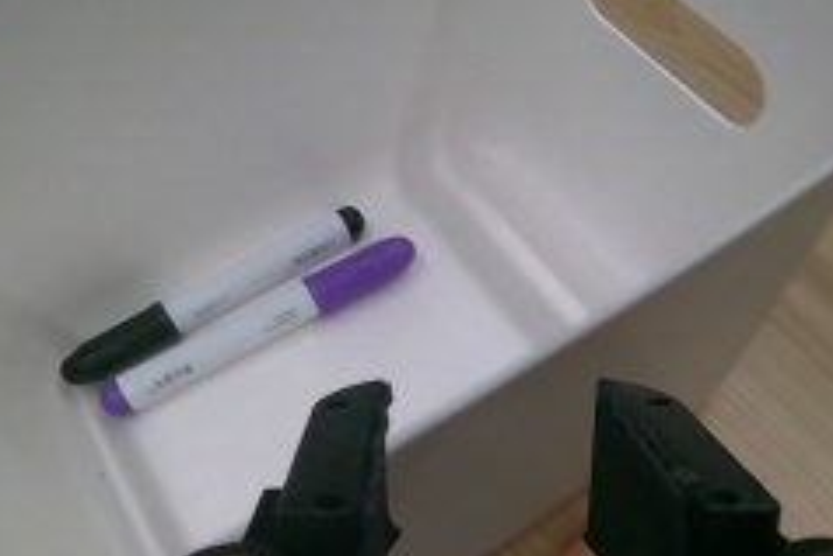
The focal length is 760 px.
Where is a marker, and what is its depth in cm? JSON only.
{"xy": [155, 326], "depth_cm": 29.2}
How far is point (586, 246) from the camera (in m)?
0.30
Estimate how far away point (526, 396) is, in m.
0.14
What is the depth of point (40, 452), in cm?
26.6
